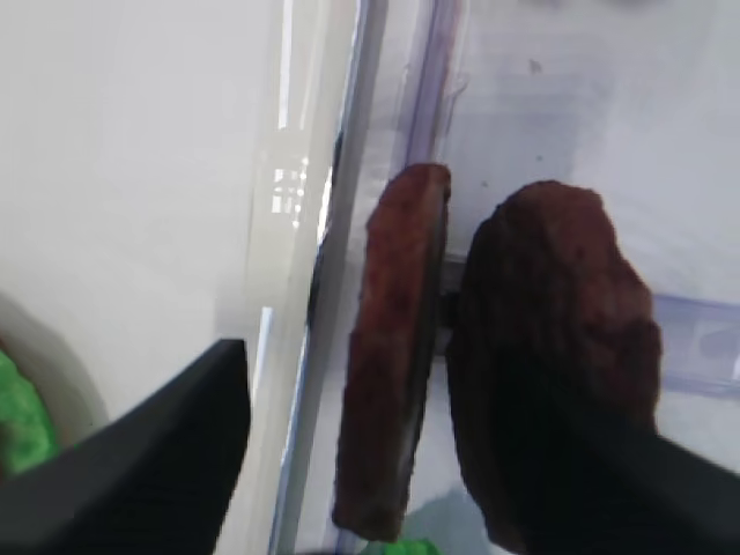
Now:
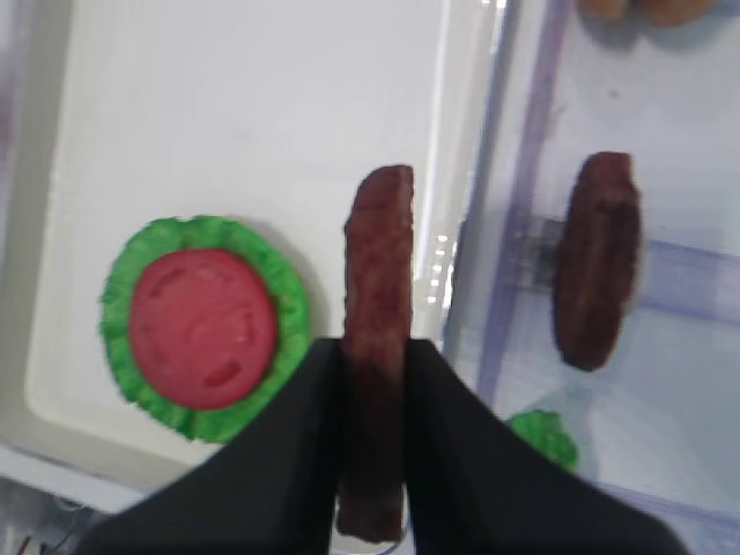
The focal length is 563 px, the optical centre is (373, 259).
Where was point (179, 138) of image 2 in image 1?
out of view
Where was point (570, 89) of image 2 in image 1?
[474, 57]
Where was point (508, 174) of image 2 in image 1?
[384, 189]
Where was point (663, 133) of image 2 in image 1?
[602, 129]
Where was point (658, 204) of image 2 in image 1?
hidden
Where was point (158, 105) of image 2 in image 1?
out of view
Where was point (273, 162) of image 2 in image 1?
out of view
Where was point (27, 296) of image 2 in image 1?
out of view
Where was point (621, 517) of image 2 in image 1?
on the gripper
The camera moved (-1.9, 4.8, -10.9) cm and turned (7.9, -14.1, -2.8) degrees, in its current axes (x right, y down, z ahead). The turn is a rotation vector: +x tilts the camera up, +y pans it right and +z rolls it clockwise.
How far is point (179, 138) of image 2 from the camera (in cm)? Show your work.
Same point in image 1: out of view, so can't triangulate
Estimated depth ≈ 32.1 cm
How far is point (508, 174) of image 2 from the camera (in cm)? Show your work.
Same point in image 1: (384, 189)
Lens distortion: small
With the camera's turn undone = (384, 189) rotated by (-7.9, 14.1, 2.8) degrees = (527, 270)
Shift in y = 270 − 174 = 96 px
Pixels from centre = 270 − 259 = 11 px
Depth = (focal length × move down − pixels from centre × move ahead) / shift = (563 × 4.8 − 11 × (-10.9)) / 96 = (2702.4 − (-119.9)) / 96 = 2822.3 / 96 = 29.4 cm
